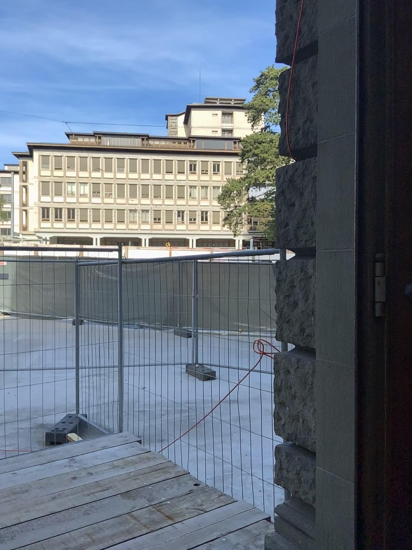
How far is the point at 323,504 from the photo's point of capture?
2242 mm

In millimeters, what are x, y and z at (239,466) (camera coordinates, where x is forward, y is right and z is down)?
(4445, 312, 1751)

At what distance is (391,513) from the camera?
68.2 inches

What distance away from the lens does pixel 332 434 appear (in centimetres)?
221

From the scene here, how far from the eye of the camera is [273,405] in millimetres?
2661

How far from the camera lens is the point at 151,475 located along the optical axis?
3674mm

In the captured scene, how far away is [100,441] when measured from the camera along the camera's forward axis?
447 cm

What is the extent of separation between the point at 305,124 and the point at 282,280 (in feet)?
2.65

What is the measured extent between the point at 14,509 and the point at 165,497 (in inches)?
38.8

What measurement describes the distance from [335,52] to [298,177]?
0.58m

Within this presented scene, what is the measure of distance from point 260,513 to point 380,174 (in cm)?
241

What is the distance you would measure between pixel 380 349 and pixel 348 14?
1323mm

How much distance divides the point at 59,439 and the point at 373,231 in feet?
13.3

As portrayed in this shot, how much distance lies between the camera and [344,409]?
2137mm

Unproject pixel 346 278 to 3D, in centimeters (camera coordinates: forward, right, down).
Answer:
(212, 62, 2)

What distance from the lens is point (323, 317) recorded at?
2301 mm

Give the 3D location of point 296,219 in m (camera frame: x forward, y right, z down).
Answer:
(2.45, 0.46, -0.28)

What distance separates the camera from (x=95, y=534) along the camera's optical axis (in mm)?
2874
